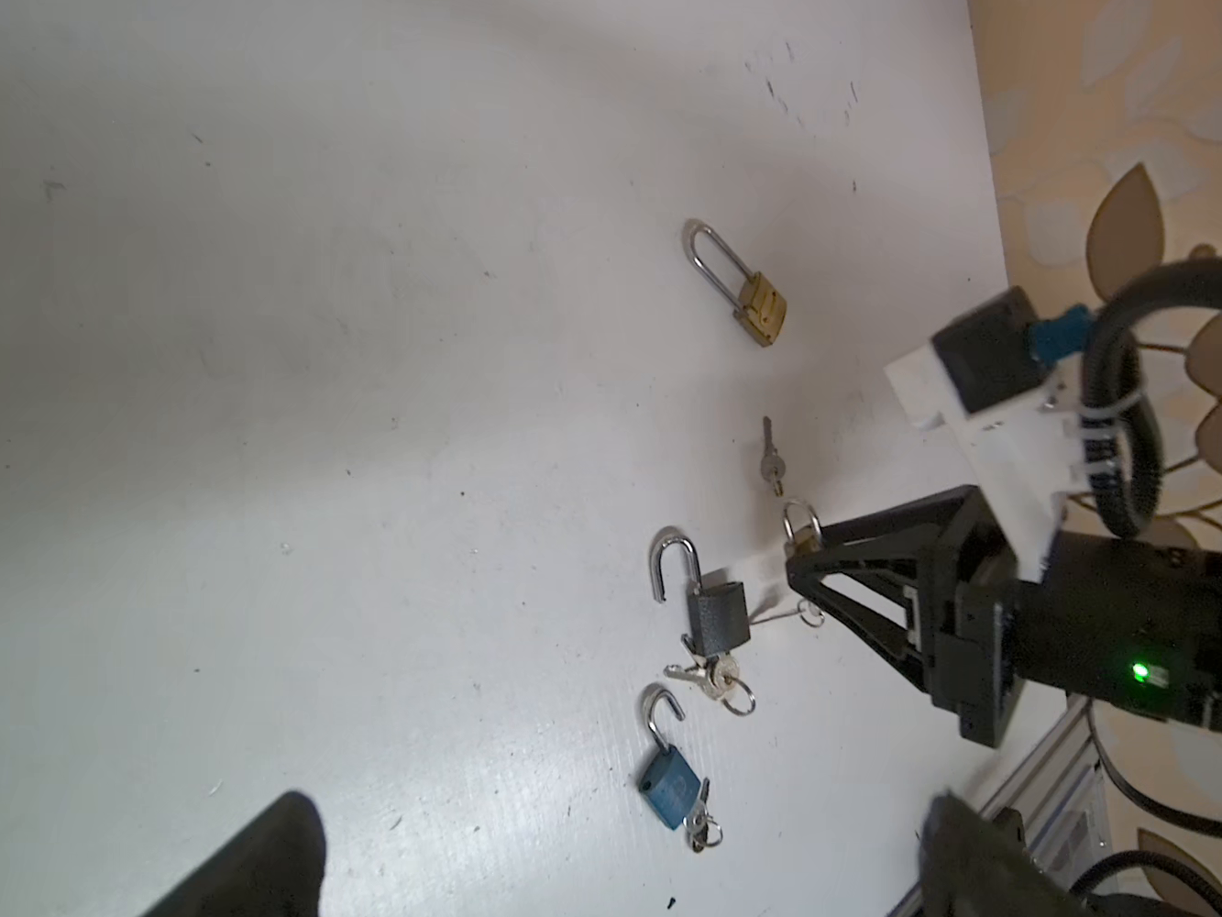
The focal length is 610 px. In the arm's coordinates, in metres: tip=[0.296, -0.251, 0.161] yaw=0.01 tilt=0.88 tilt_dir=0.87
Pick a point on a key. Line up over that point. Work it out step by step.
Key: at (769, 458)
Going straight down, the gripper lands at: (348, 702)
Offset right in the image ≈ 0.214 m
Offset up in the image ≈ 0.103 m
Image right, in the arm's axes = (cos(yaw), sin(yaw)) = (cos(0.01), sin(0.01)) = (1.000, 0.010)
Image up, in the arm's axes = (-sin(yaw), cos(yaw)) = (-0.010, 1.000)
Move = offset right · image right + offset up · image up = 0.214 · (1.000, 0.010) + 0.103 · (-0.010, 1.000) = (0.213, 0.105) m
Target = tip + move = (0.296, -0.251) + (0.213, 0.105) = (0.509, -0.146) m
Length of the move = √(0.213² + 0.105²) = 0.237 m
Already lined up (within 0.02 m)? 0.237 ≥ 0.02, so no
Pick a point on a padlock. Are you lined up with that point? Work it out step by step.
Padlock: at (714, 603)
Going straight down, the gripper lands at: (348, 702)
Offset right in the image ≈ 0.163 m
Offset up in the image ≈ 0.028 m
Image right, in the arm's axes = (cos(yaw), sin(yaw)) = (cos(0.01), sin(0.01)) = (1.000, 0.010)
Image up, in the arm's axes = (-sin(yaw), cos(yaw)) = (-0.010, 1.000)
Move = offset right · image right + offset up · image up = 0.163 · (1.000, 0.010) + 0.028 · (-0.010, 1.000) = (0.163, 0.030) m
Target = tip + move = (0.296, -0.251) + (0.163, 0.030) = (0.459, -0.221) m
Length of the move = √(0.163² + 0.030²) = 0.166 m
Lined up (within 0.02 m)? 0.166 ≥ 0.02, so no
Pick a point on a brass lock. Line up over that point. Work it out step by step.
Brass lock: at (757, 305)
Going straight down, the gripper lands at: (348, 702)
Offset right in the image ≈ 0.193 m
Offset up in the image ≈ 0.177 m
Image right, in the arm's axes = (cos(yaw), sin(yaw)) = (cos(0.01), sin(0.01)) = (1.000, 0.010)
Image up, in the arm's axes = (-sin(yaw), cos(yaw)) = (-0.010, 1.000)
Move = offset right · image right + offset up · image up = 0.193 · (1.000, 0.010) + 0.177 · (-0.010, 1.000) = (0.191, 0.179) m
Target = tip + move = (0.296, -0.251) + (0.191, 0.179) = (0.487, -0.072) m
Length of the move = √(0.191² + 0.179²) = 0.262 m
Already lined up (within 0.02 m)? 0.262 ≥ 0.02, so no
